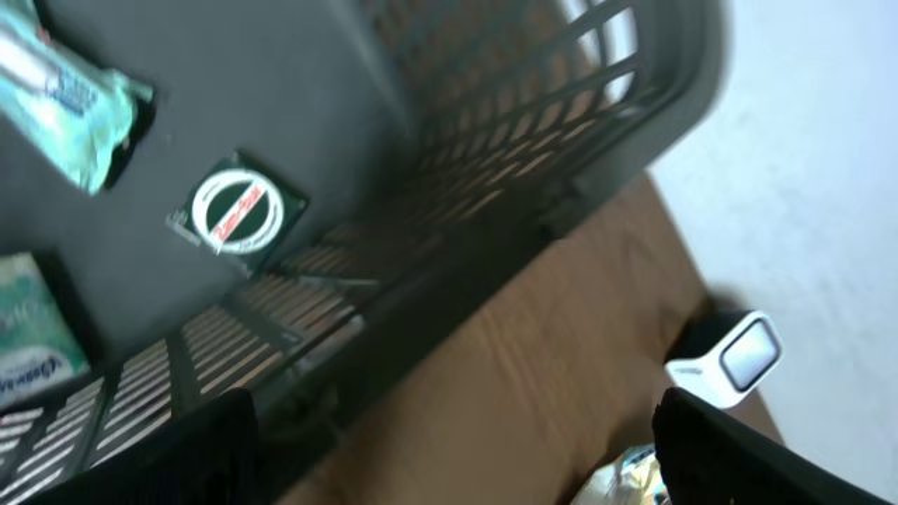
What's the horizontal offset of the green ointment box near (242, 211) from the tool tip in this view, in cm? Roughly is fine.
left 14 cm
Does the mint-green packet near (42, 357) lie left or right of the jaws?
left
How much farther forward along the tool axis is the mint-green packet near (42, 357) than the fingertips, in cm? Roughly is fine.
12 cm
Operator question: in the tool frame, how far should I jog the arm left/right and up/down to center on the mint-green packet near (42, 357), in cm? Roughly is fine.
left 22 cm / down 9 cm
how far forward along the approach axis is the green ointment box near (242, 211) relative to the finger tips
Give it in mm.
215 mm
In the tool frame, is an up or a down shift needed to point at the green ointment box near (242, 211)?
down
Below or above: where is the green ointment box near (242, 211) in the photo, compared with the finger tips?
above
